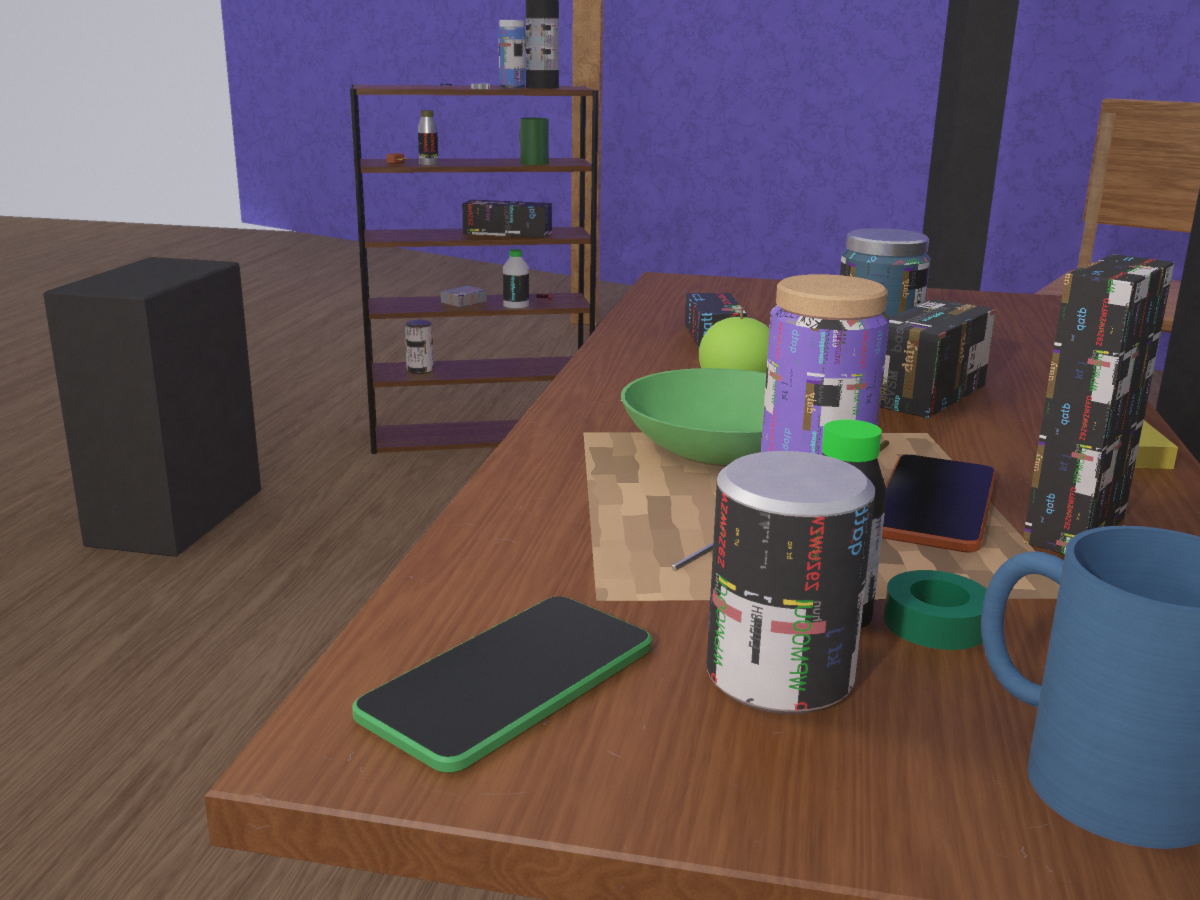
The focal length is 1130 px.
In camera coordinates, the phone at (500,682) has a depth of 551 millimetres.
From the lens, the mug at (1114,682) is about 444 millimetres away.
The depth at the bowl at (700,409) is 931 millimetres.
In terms of distance to the camera, between the jar at (823,358) and point (34,824) the larger belongs to point (34,824).
Looking through the camera, point (672,139) is about 4313 millimetres away.
